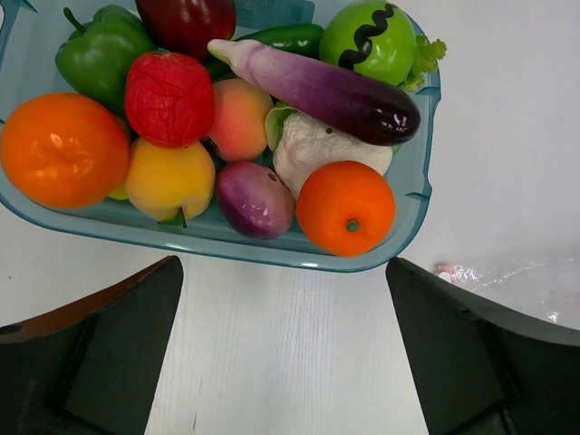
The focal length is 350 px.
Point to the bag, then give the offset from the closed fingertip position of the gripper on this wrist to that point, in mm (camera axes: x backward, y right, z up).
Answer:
[507,276], offset (-250, 249, -45)

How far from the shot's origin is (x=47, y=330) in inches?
2.89

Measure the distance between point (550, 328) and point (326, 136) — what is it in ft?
0.78

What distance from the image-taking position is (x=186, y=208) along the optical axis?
12.03 inches

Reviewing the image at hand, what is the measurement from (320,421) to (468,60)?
0.44 metres

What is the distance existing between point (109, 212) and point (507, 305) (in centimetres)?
43.3

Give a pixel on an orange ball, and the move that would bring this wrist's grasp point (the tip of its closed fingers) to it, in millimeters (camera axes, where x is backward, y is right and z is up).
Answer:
[346, 207], offset (-104, 41, 29)

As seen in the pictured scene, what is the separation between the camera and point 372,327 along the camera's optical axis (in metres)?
0.37

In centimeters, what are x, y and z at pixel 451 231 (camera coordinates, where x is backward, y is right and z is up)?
(-39.5, 18.0, -1.2)

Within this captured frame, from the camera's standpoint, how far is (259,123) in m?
0.31

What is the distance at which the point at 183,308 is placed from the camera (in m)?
0.35

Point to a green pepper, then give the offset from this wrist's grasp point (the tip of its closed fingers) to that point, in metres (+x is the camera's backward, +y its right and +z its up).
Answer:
(98, 53), offset (-0.109, -0.141, 0.143)

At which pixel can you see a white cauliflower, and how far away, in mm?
(313, 149), 301 mm

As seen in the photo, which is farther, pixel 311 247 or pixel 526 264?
pixel 526 264

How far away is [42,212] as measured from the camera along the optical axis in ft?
0.86

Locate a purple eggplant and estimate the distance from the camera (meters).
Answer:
(317, 89), 0.261 meters

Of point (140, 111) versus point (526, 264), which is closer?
point (140, 111)

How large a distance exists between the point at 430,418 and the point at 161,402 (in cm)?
30.6

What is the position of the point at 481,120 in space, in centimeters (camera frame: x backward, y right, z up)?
(-41.4, 22.5, 11.9)

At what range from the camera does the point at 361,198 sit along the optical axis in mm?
252

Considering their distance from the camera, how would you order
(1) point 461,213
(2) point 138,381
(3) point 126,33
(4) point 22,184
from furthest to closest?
(1) point 461,213, (3) point 126,33, (4) point 22,184, (2) point 138,381

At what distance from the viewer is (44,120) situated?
0.756 ft
